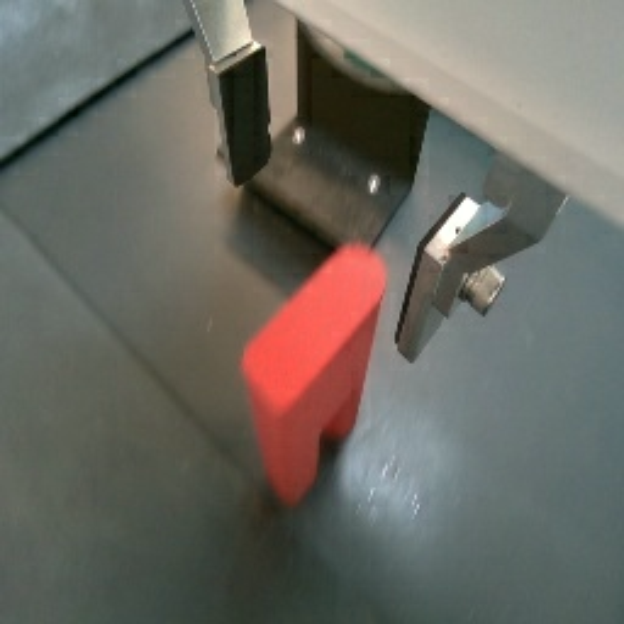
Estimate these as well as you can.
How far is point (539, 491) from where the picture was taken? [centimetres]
Approximately 21 cm.
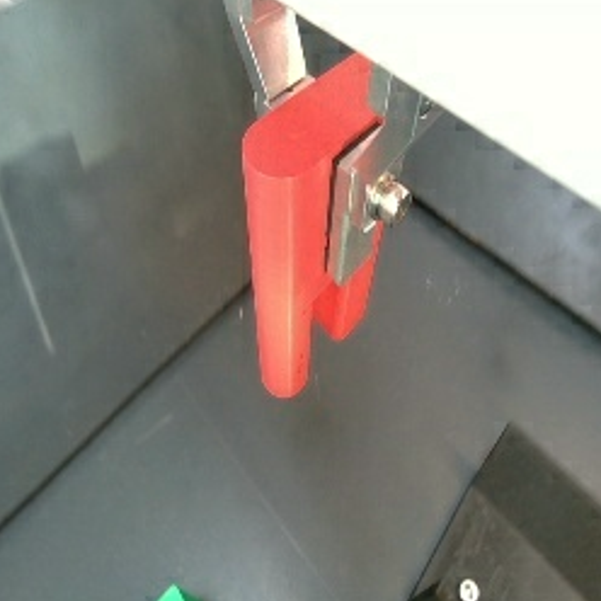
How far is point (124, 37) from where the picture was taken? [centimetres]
Approximately 27 cm.
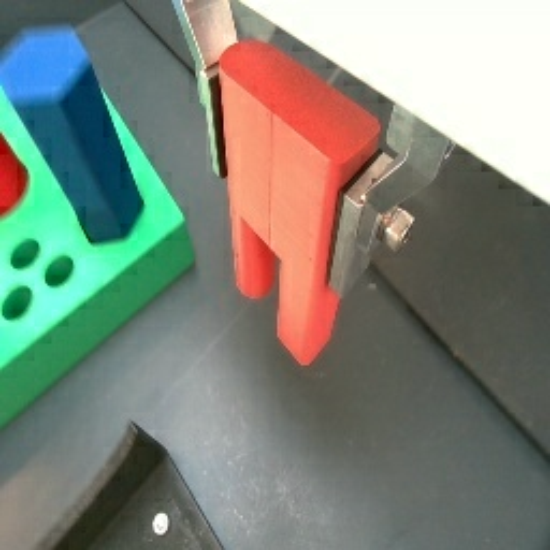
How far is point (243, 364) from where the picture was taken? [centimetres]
Approximately 28 cm.
